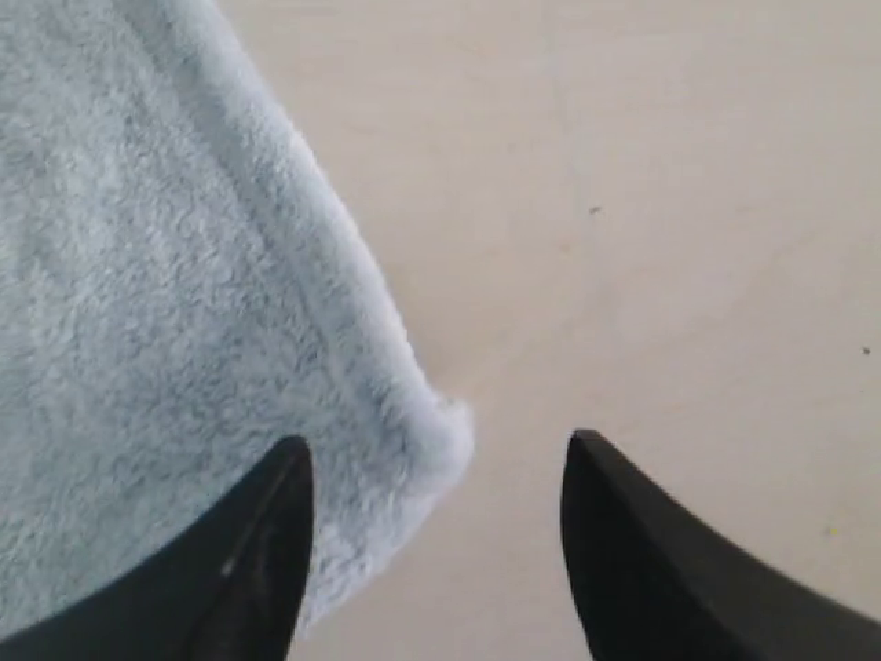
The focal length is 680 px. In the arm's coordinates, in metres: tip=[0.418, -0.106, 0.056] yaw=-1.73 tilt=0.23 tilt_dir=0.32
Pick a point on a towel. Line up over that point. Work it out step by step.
Towel: at (197, 309)
Going straight down, the gripper lands at: (457, 387)
Gap right in the picture ≈ -0.069 m
Gap up in the picture ≈ 0.019 m
Picture right, in the arm's axes = (cos(yaw), sin(yaw)) = (cos(-1.73), sin(-1.73)) = (-0.159, -0.987)
Picture up, in the arm's axes = (-sin(yaw), cos(yaw)) = (0.987, -0.159)
Move = gap right * picture right + gap up * picture up = -0.069 * (-0.159, -0.987) + 0.019 * (0.987, -0.159) = (0.030, 0.065) m
Target = tip + move = (0.418, -0.106) + (0.030, 0.065) = (0.448, -0.041) m
Length of the move = sqrt(0.030^2 + 0.065^2) = 0.072 m
Lined up before the move (within 0.02 m)? 0.072 >= 0.02, so no
